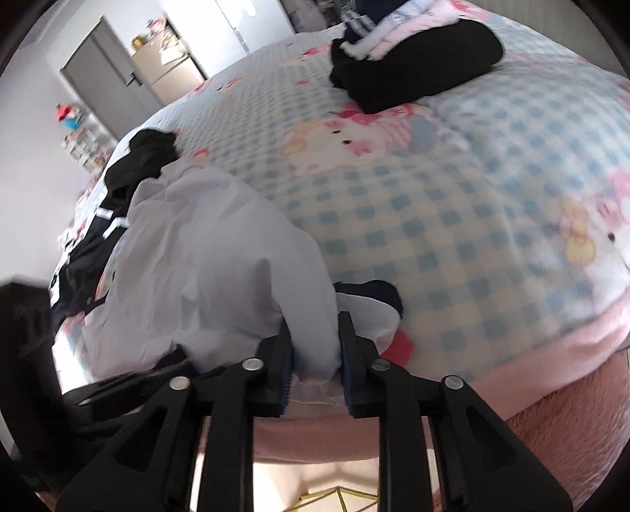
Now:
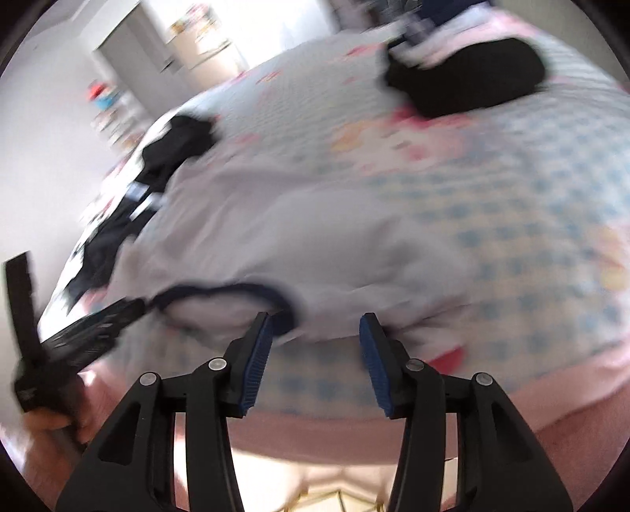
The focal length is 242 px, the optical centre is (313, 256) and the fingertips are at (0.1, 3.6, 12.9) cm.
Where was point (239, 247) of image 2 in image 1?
[192, 263]
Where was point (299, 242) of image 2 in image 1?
[246, 250]
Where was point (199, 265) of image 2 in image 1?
[159, 284]
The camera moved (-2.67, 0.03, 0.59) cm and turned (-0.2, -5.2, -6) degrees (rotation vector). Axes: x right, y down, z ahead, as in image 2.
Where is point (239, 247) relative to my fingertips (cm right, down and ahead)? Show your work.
In image 1: (192, 263)
Lens distortion: too large to triangulate
Depth by eye ≈ 19.9 cm
Right of the camera ≈ -6.3 cm
Down from the camera ≈ -0.7 cm
Offset = (right, down, depth) - fingertips = (-6.3, -0.7, 19.9) - (0.1, 3.6, 12.9) = (-6.4, -4.3, 7.0) cm
Would closing now pinch that exact spot? no
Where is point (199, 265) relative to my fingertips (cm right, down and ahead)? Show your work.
In image 1: (159, 284)
Lens distortion: too large to triangulate
Depth by eye ≈ 21.9 cm
Right of the camera ≈ -11.1 cm
Down from the camera ≈ 0.9 cm
Offset = (right, down, depth) - fingertips = (-11.1, 0.9, 21.9) - (0.1, 3.6, 12.9) = (-11.2, -2.7, 9.0) cm
Would closing now pinch that exact spot? no
